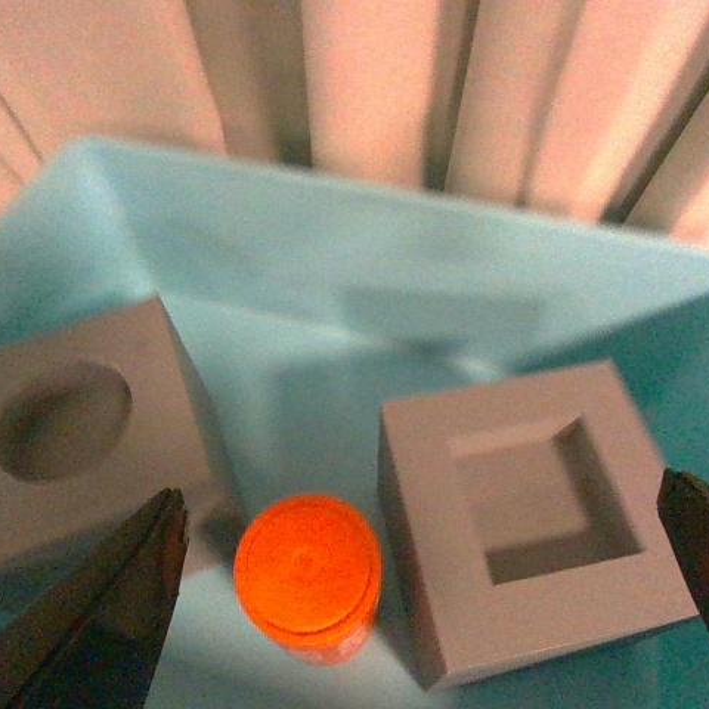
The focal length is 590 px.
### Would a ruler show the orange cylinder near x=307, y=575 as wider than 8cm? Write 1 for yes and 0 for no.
0

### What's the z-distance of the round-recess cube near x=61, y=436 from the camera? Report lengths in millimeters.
~220mm.

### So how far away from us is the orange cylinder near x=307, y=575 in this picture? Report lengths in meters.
~0.18m.

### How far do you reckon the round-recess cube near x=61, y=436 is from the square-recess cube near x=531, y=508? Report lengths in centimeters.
~17cm.

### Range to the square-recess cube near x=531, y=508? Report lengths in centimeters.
~20cm.

